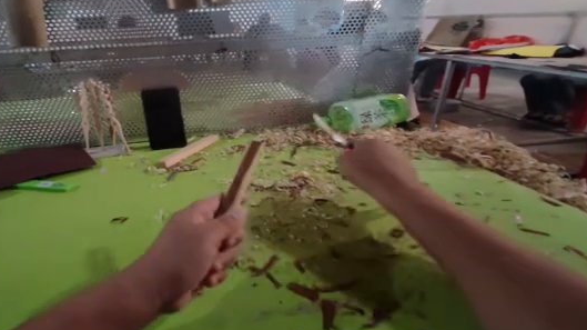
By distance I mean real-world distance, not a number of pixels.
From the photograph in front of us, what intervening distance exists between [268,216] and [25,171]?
446 mm

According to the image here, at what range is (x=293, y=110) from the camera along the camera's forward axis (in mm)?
976

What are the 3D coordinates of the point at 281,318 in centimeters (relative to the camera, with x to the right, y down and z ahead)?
(-1.6, 17.9, 35.2)

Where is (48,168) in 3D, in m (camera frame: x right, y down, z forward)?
(-0.451, 0.013, 0.576)

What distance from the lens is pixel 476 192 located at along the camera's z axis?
0.614 meters

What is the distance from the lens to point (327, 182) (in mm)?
608

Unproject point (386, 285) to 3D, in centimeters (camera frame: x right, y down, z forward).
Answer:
(8.3, 15.1, 40.7)

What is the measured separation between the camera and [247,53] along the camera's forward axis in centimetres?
471.1

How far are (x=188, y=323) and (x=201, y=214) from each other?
0.418 ft

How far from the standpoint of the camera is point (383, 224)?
1.665 ft

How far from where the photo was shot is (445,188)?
63.0 centimetres

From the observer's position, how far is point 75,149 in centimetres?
62.2

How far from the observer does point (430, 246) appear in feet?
1.316

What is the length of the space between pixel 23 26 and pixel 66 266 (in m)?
0.500

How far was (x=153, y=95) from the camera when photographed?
0.670 meters

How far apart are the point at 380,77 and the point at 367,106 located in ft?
0.442
